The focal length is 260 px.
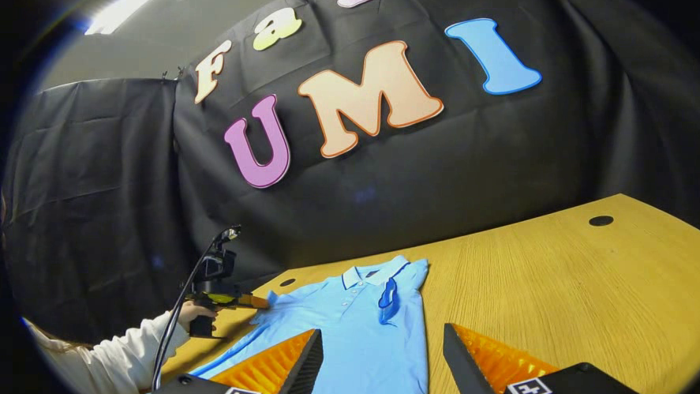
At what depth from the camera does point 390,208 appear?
0.667m

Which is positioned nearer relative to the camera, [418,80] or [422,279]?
[422,279]

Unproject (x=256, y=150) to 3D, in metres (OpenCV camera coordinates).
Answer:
(-0.315, -0.181, 0.796)

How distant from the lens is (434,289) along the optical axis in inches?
14.83

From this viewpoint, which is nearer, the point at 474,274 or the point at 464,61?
the point at 474,274

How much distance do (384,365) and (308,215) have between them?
58.6 cm

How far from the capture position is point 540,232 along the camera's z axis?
410 mm

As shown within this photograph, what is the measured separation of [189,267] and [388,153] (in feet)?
3.125

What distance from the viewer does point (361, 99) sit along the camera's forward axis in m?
0.643

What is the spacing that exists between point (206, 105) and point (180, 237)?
2.090 feet

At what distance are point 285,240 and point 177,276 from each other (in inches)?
21.49

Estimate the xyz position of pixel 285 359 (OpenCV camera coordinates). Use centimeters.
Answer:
(-3.5, 8.8, 9.7)

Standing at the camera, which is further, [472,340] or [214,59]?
[214,59]

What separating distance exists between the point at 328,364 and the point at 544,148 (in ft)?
2.144

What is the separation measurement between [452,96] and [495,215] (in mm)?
350

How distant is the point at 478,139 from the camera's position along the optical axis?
533 mm

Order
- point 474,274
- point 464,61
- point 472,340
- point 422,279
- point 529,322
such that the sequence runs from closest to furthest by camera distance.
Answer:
1. point 472,340
2. point 529,322
3. point 474,274
4. point 422,279
5. point 464,61

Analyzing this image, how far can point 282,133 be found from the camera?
74.0 centimetres

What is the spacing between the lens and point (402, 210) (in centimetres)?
65.4

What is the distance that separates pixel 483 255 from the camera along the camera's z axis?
1.406ft

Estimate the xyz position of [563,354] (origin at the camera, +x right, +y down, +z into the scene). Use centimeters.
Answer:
(19.6, 16.2, 12.4)

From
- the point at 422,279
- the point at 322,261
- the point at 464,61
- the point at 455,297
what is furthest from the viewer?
the point at 322,261

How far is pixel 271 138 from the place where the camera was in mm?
760
